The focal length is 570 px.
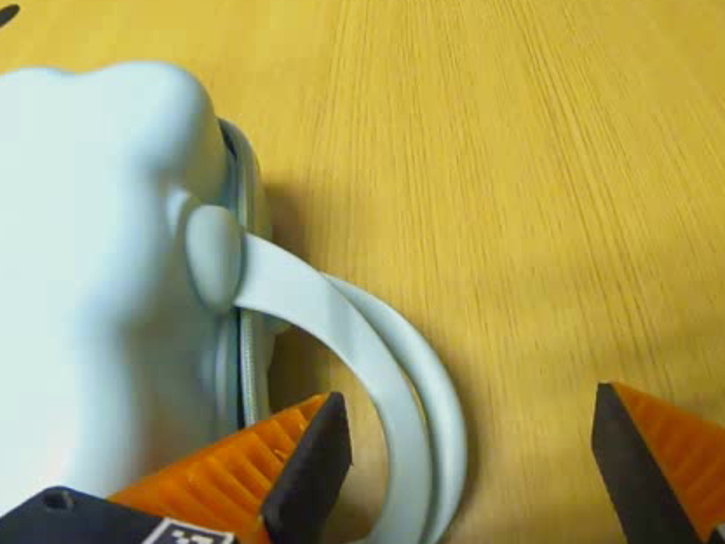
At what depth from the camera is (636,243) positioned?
0.24m

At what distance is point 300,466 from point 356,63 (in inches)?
11.33

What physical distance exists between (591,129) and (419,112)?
0.319 ft

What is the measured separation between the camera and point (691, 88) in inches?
10.84

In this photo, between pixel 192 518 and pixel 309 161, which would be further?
pixel 309 161

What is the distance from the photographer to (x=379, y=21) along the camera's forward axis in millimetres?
347

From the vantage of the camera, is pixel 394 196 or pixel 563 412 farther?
pixel 394 196

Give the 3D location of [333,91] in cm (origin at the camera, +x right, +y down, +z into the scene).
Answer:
(-2.0, -12.1, 31.7)

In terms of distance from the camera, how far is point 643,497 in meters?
0.09

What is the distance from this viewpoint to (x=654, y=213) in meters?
0.24

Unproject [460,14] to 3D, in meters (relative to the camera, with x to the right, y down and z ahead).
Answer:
(0.063, -0.199, 0.339)

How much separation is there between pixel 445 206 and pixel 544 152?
64 millimetres

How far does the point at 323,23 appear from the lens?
13.98 inches

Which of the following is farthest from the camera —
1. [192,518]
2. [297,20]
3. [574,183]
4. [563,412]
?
[297,20]

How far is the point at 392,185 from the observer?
0.28 metres

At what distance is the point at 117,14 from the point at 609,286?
46.2 cm

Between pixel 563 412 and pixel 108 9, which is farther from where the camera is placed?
pixel 108 9

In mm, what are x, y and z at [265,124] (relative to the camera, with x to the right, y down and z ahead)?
(-58, -94, 310)

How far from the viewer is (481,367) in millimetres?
220

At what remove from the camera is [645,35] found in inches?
11.99

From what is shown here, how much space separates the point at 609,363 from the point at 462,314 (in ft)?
0.22

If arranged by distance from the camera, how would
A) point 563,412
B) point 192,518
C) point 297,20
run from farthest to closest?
point 297,20 > point 563,412 > point 192,518

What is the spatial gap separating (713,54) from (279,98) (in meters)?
0.29
